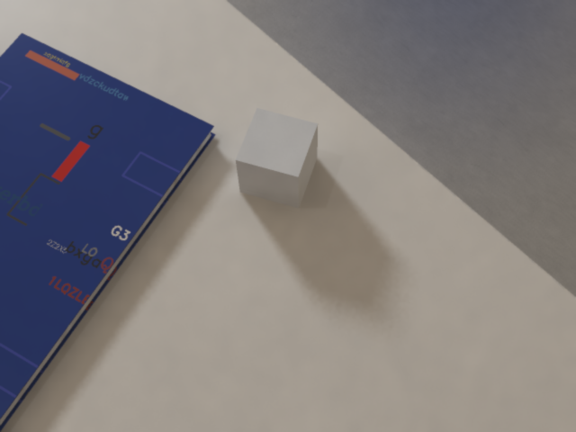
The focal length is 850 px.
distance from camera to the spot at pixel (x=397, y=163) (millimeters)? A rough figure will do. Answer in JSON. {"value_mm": 458}
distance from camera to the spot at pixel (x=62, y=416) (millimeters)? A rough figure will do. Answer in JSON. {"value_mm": 398}
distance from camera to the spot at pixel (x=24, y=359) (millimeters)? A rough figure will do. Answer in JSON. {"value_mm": 400}
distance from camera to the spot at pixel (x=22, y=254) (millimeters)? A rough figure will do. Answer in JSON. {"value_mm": 425}
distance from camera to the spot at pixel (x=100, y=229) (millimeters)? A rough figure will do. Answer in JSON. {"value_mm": 431}
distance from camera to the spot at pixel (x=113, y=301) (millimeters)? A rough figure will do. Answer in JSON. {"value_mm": 424}
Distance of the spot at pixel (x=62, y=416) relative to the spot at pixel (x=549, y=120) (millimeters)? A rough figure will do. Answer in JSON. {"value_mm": 1260}
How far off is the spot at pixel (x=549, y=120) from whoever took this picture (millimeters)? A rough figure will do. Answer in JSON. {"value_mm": 1494}
